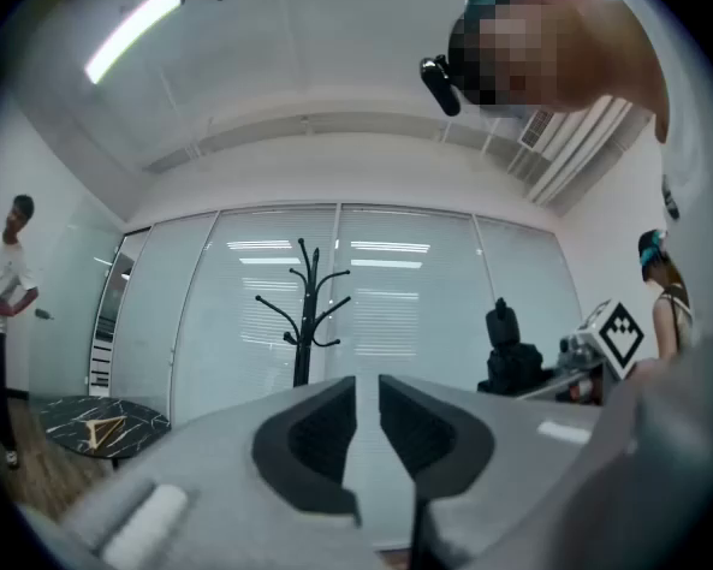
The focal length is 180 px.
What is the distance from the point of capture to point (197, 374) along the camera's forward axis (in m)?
0.888

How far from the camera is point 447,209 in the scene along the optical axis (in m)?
1.314

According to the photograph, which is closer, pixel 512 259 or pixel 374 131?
pixel 512 259

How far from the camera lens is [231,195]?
4.753 feet

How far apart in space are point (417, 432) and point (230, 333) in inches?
49.84

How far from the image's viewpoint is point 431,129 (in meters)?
1.561

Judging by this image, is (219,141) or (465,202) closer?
(465,202)

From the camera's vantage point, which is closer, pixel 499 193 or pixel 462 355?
pixel 462 355

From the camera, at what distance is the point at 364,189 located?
1.395m

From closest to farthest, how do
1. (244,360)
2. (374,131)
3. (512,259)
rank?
(244,360) → (512,259) → (374,131)

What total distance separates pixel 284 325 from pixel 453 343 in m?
1.004

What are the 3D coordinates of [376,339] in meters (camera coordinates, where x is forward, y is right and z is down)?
(0.973, 0.113, 0.303)

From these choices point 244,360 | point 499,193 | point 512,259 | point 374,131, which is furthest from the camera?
point 374,131

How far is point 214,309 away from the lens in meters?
1.053

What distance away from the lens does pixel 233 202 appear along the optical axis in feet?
4.621

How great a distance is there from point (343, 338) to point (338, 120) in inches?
85.85

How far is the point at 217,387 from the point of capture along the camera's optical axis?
0.863m

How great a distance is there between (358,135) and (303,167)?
2.623ft

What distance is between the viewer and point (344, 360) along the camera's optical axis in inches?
36.63

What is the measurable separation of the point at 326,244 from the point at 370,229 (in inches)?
13.10

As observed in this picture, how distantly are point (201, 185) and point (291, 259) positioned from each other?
1693 mm

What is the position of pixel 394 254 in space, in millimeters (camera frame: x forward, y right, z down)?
(1178, 255, -204)

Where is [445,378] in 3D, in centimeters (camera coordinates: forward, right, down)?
(89.1, 50.1, 52.4)
